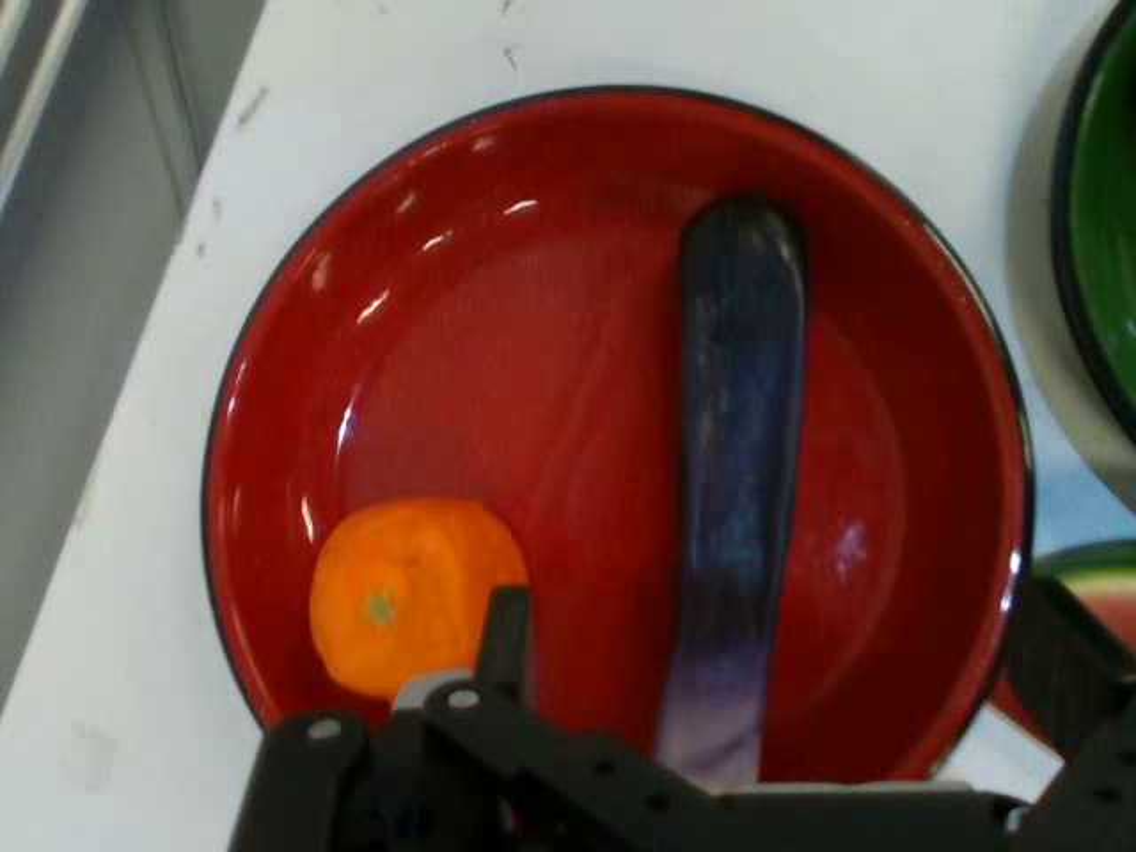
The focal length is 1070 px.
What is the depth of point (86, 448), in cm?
63.6
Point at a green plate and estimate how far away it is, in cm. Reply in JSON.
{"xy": [1110, 267], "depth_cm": 31.5}
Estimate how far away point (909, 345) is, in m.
0.321
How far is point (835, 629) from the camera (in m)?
0.323
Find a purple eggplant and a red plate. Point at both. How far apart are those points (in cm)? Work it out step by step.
Purple eggplant: pixel (737, 444), depth ≈ 30.4 cm
Red plate: pixel (531, 338), depth ≈ 36.1 cm
Difference across the image ≈ 7.0 cm
Depth difference = 36.1 - 30.4 = 5.7 cm
Straight-line distance = √(difference across the image² + depth difference²) = √(7.0² + 5.7²) = 9.0 cm
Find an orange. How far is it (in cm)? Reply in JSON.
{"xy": [393, 602], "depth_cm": 30.2}
